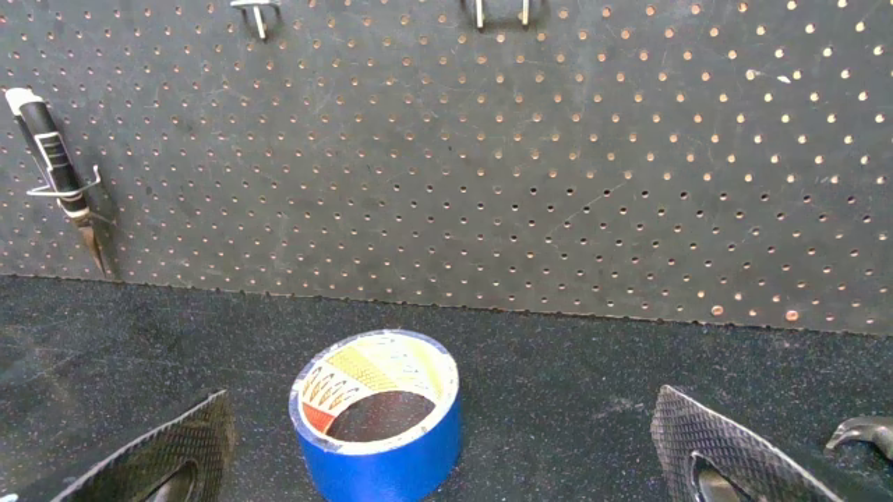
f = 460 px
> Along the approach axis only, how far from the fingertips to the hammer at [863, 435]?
108 mm.
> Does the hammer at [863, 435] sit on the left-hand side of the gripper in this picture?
No.
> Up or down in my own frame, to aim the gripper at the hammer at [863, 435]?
Down.
